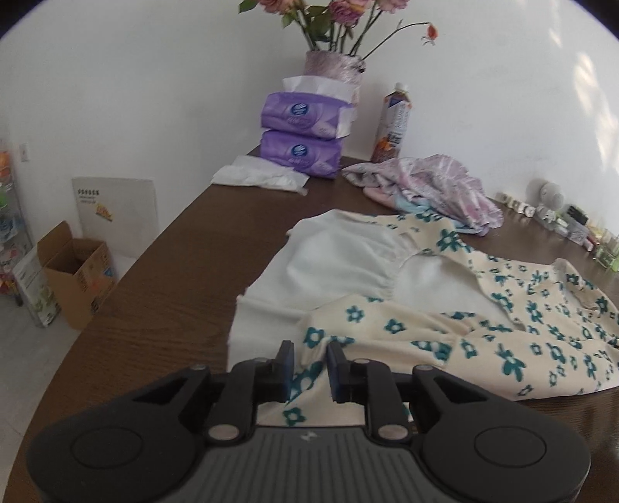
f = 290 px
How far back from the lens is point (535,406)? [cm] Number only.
17.4
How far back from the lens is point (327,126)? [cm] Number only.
40.6
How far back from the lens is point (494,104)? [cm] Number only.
51.5
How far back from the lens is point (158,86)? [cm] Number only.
57.5
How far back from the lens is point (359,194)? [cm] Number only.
45.2
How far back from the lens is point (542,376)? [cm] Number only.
16.2
